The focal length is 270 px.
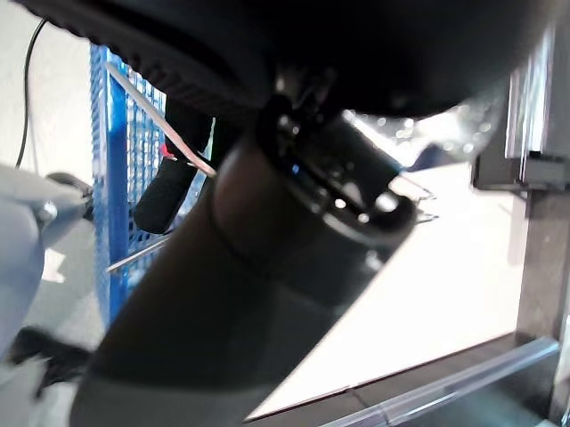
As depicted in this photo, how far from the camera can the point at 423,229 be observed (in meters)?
0.76

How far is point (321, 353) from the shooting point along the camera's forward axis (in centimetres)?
65.0

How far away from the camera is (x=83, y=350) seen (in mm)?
454

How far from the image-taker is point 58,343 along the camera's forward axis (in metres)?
0.44

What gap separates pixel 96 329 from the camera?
1.523ft

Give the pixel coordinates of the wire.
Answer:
[159, 119]
